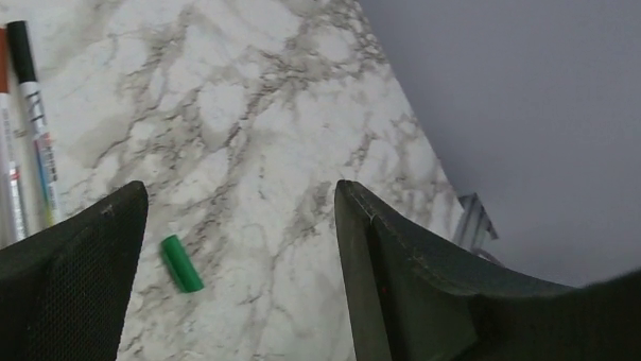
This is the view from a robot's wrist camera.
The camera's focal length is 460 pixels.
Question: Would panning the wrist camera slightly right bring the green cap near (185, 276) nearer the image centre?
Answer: no

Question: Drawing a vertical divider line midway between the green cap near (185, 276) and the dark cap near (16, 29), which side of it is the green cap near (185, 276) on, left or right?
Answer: right

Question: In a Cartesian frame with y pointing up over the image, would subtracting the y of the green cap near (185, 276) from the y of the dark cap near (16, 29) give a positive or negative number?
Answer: positive

